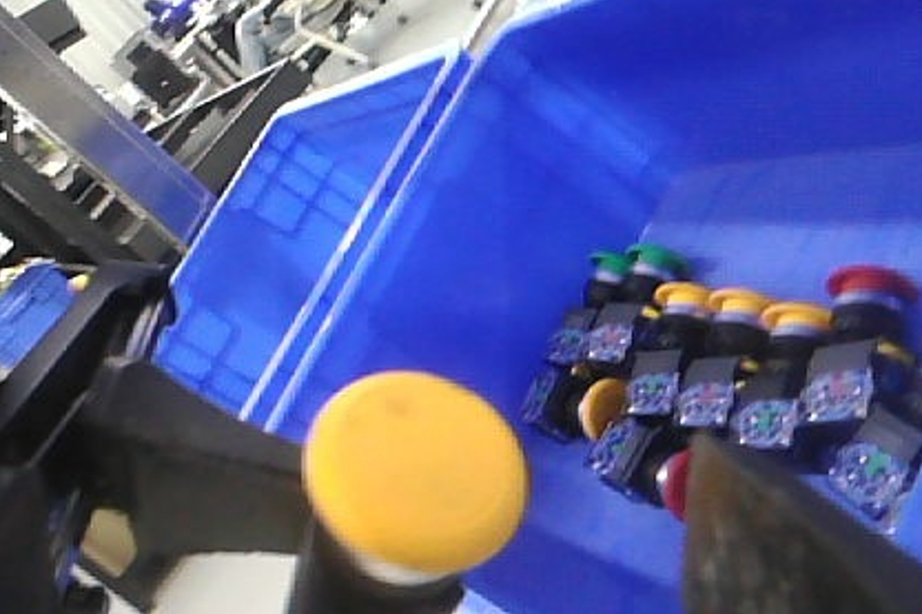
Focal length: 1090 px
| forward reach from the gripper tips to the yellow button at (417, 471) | 6 centimeters |
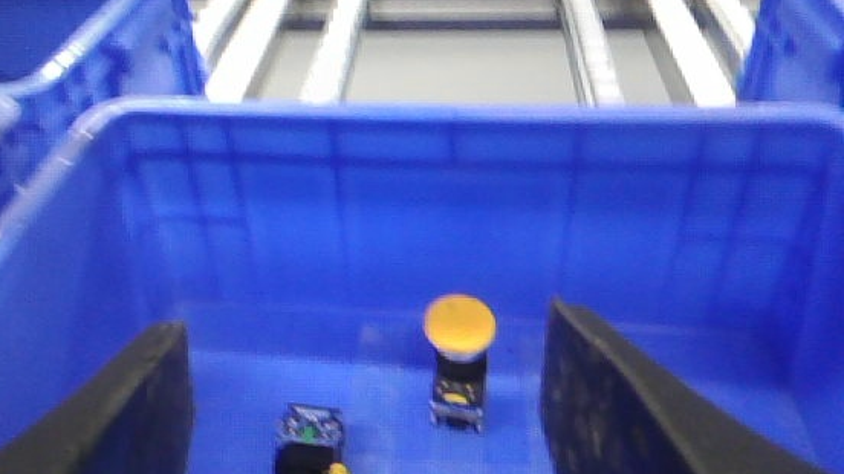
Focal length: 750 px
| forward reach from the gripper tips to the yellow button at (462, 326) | 25 centimeters |
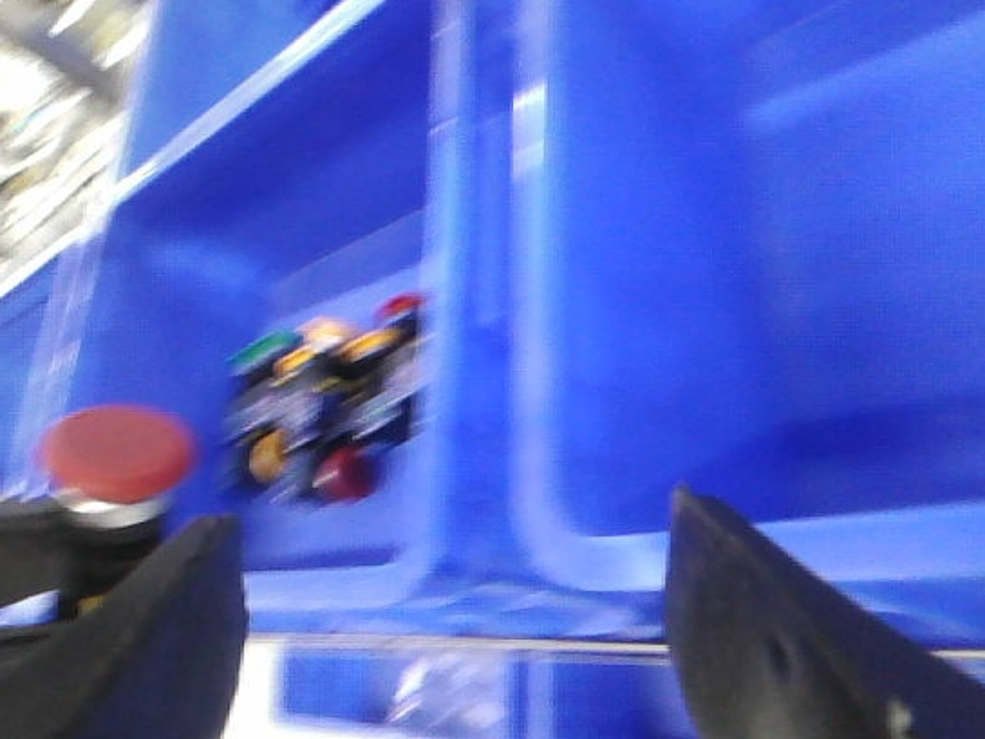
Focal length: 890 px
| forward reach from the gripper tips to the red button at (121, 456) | 11 centimeters |
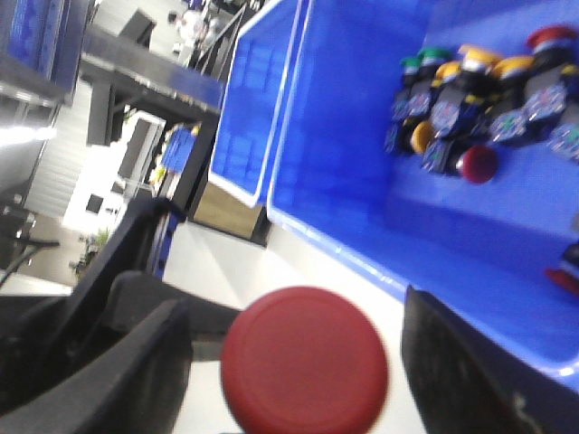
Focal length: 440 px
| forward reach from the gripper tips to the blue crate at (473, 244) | 30 centimeters |
